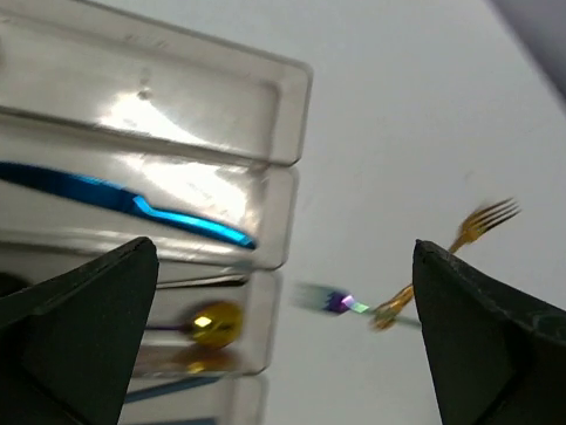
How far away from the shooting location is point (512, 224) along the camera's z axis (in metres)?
0.521

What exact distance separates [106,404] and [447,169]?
435 millimetres

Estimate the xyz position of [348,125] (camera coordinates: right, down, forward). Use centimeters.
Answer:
(6.3, -8.2, 43.3)

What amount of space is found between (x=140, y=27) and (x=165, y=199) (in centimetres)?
13.6

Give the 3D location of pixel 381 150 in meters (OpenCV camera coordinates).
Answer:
(0.097, -0.061, 0.448)

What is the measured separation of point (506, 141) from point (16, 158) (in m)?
0.483

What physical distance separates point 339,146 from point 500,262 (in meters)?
0.246

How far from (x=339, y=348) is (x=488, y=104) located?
0.310m

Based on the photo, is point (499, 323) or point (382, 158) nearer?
point (499, 323)

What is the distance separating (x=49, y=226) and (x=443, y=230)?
36.9 cm

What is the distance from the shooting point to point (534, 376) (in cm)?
7.0

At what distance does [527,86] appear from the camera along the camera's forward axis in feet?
1.714

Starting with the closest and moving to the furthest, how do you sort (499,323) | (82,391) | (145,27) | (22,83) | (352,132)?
(499,323), (82,391), (22,83), (145,27), (352,132)

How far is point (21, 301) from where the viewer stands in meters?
0.094

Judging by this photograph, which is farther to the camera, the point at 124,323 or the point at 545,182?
the point at 545,182

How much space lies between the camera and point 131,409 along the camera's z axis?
0.369 meters

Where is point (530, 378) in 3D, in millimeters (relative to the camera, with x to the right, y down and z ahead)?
(39, 26, 71)

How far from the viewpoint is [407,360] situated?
472 millimetres

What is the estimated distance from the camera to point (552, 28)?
1.575ft

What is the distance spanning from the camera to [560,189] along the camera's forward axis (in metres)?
0.551

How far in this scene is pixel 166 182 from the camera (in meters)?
0.372

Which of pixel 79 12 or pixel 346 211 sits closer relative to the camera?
pixel 79 12

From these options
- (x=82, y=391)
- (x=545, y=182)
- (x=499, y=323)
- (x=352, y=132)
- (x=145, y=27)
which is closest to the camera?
(x=499, y=323)
